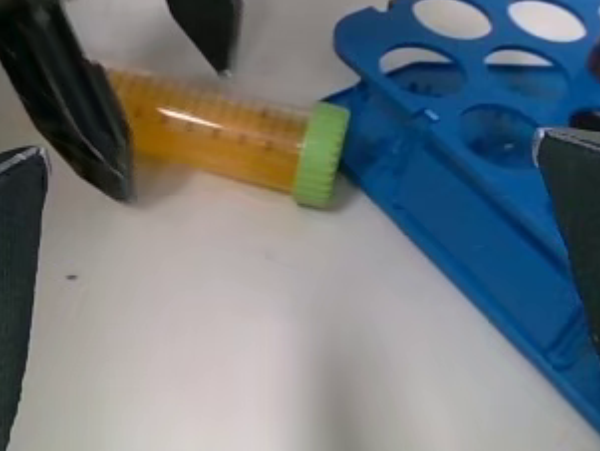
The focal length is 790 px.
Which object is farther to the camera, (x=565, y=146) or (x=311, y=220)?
(x=311, y=220)

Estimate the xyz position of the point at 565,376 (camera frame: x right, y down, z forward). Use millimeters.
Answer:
(75, 42, 236)

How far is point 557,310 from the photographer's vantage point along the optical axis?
22.7 cm

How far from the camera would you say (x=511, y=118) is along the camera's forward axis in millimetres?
251

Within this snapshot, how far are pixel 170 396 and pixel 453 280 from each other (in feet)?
0.32

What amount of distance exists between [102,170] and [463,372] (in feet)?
0.40

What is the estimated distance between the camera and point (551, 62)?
10.71 inches

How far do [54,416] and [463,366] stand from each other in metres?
0.12

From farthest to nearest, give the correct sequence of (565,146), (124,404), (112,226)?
(112,226)
(124,404)
(565,146)

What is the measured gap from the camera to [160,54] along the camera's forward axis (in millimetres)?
302

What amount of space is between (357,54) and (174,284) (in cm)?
9.4

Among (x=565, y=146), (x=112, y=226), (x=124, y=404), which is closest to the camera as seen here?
(x=565, y=146)

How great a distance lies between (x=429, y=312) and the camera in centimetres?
24.8

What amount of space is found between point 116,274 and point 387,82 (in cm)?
10.2

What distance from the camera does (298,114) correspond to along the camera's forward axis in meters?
0.25

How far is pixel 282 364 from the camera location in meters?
0.23

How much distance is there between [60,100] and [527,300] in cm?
14.4

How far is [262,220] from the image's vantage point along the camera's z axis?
0.26m

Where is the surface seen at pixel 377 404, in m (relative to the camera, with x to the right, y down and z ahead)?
(0.021, 0.049, 0.225)

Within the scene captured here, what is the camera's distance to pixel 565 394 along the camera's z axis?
23.5cm

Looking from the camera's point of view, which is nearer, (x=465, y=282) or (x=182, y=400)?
(x=182, y=400)

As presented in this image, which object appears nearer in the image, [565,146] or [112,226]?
[565,146]

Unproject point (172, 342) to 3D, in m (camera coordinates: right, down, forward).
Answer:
(-0.036, 0.033, 0.224)
